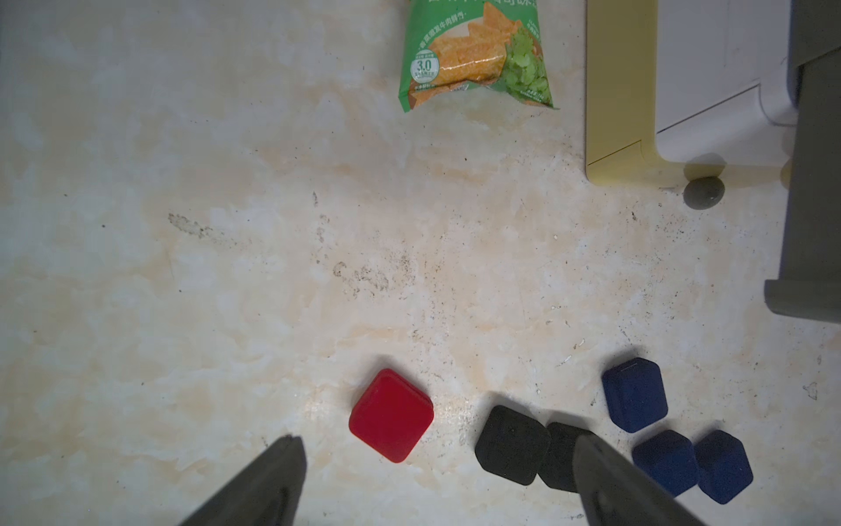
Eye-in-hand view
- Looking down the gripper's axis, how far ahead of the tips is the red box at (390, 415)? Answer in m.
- 0.106 m
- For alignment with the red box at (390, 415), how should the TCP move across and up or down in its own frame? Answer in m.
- left: 0.033 m / down: 0.115 m
